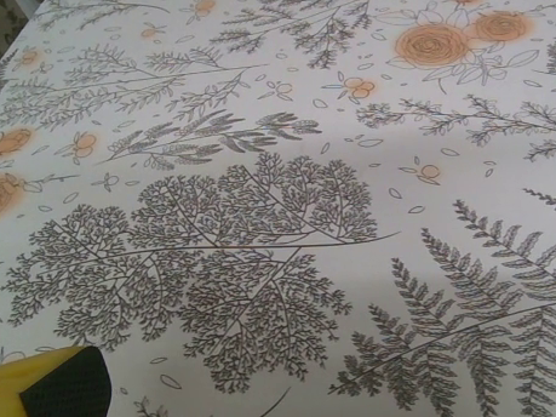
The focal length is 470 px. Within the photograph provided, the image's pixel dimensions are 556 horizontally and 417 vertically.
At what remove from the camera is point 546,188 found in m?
0.183

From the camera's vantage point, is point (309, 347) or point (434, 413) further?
point (309, 347)

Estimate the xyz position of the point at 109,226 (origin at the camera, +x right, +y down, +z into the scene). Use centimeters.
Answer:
(-7.4, 0.8, 21.8)

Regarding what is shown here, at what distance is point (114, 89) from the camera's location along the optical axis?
0.923 feet

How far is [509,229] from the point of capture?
6.93 inches

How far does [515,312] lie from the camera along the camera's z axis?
6.17 inches

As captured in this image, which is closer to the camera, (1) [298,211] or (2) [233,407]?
(2) [233,407]

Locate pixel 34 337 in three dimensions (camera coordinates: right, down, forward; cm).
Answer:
(-9.3, 4.9, 19.1)

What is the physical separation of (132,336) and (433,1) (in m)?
0.248

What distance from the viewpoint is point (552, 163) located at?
0.623 feet

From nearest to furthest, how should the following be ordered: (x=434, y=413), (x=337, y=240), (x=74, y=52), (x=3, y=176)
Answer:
1. (x=434, y=413)
2. (x=337, y=240)
3. (x=3, y=176)
4. (x=74, y=52)

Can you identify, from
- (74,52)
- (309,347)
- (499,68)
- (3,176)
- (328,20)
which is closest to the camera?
(309,347)

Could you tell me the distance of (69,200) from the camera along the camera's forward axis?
0.232m

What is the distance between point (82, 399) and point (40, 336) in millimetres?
115

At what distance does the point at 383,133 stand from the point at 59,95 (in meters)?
0.192

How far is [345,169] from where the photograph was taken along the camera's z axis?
211 millimetres

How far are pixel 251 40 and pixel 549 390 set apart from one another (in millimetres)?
238

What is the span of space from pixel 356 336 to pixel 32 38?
306mm

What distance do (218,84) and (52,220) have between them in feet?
0.359

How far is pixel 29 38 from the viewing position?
13.21 inches

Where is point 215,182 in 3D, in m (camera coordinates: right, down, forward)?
(-0.029, -0.012, 0.221)

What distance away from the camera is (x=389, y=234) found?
186 mm

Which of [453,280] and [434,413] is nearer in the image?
[434,413]
